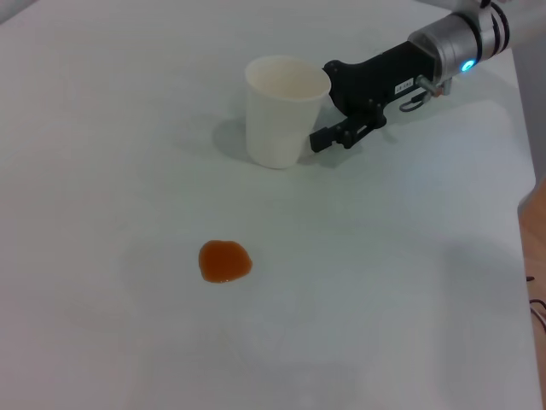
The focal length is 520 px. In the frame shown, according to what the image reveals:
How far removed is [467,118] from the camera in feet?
1.97

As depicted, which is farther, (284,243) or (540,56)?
(540,56)

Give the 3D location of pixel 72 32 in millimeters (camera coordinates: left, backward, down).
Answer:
(216, -582, -195)

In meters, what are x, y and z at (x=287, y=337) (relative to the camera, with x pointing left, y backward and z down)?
(-0.013, -0.354, 0.089)

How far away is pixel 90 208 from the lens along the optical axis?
40.4 centimetres

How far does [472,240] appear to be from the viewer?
1.493 feet

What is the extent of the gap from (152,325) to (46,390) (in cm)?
7.2

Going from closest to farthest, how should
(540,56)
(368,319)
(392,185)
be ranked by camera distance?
(368,319) → (392,185) → (540,56)

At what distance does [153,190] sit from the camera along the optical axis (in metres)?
0.43

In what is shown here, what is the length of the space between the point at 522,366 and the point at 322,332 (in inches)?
5.71

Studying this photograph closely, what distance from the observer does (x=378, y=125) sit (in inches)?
18.31

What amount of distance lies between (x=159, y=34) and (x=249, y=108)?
240 mm

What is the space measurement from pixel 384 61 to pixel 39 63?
33.9cm

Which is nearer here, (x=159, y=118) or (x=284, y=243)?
(x=284, y=243)

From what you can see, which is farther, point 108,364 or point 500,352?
point 500,352

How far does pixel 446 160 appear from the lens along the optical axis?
534mm

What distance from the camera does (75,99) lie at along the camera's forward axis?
497 mm

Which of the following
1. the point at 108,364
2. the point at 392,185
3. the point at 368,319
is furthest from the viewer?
the point at 392,185

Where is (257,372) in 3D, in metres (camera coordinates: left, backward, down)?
(0.006, -0.332, 0.105)

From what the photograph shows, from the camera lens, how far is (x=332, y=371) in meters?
0.34

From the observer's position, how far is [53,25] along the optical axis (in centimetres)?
58.5

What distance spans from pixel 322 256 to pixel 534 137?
46.2 cm

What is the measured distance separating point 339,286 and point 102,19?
17.09 inches
